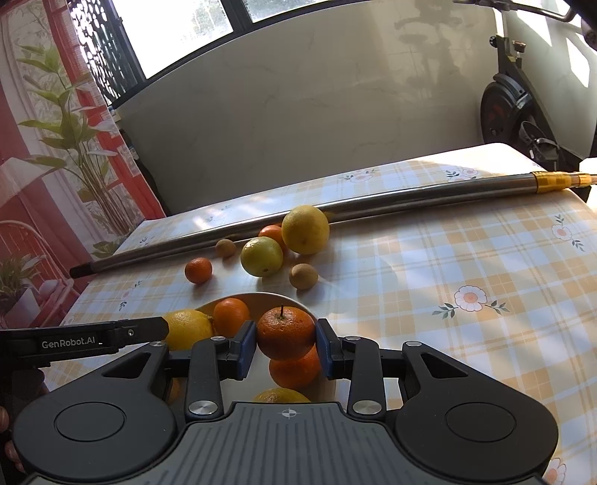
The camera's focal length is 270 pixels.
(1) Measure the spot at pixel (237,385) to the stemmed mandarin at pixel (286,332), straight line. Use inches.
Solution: about 4.9 inches
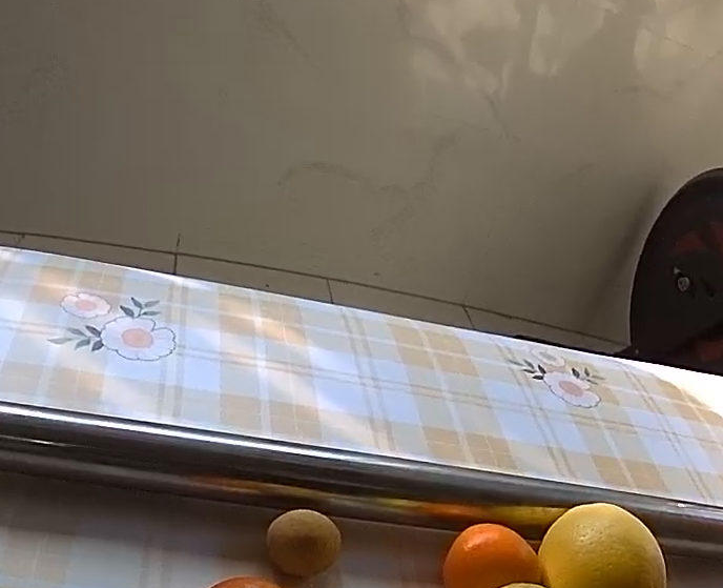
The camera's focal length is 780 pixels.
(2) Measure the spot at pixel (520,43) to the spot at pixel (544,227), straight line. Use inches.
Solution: about 15.0 inches
